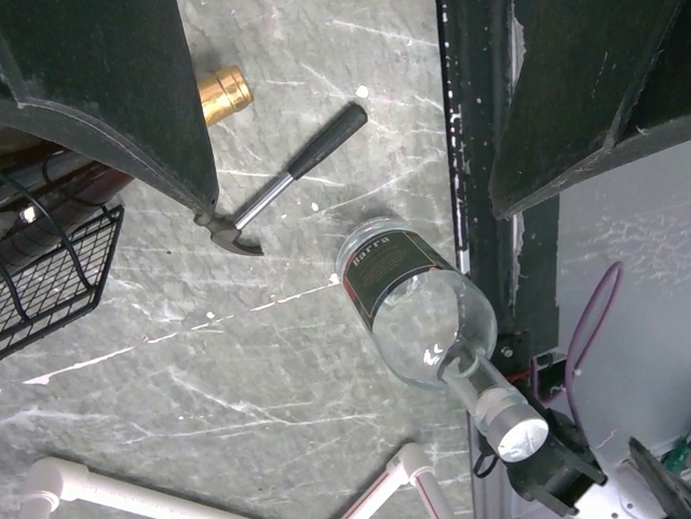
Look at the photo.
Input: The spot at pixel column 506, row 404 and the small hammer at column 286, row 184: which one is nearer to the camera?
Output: the spot at pixel column 506, row 404
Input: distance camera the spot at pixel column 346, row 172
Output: 42.0 cm
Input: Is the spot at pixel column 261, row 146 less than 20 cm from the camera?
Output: no
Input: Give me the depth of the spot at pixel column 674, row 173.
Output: 53.1 cm
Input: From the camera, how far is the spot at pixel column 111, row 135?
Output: 8.3 cm
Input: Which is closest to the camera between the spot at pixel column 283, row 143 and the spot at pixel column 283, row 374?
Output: the spot at pixel column 283, row 143
